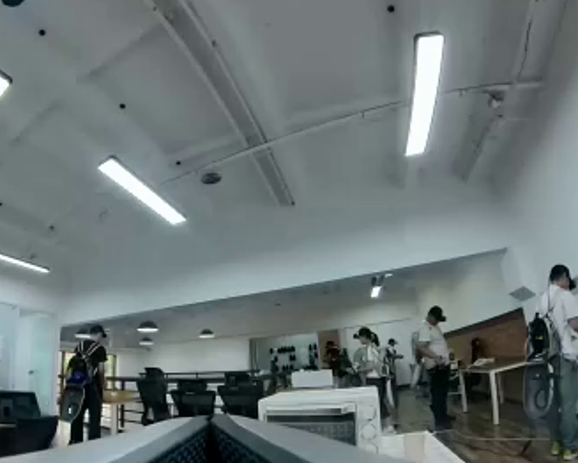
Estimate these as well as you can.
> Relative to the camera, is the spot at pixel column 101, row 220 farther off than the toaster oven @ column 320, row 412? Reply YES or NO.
YES
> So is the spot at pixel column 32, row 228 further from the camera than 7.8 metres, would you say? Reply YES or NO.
NO
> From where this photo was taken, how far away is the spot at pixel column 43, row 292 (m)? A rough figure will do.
3.91 metres
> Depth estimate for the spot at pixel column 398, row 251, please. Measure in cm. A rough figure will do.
351 centimetres
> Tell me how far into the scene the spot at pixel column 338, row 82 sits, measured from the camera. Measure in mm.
2516 millimetres
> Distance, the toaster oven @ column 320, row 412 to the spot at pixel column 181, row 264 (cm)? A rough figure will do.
385 centimetres
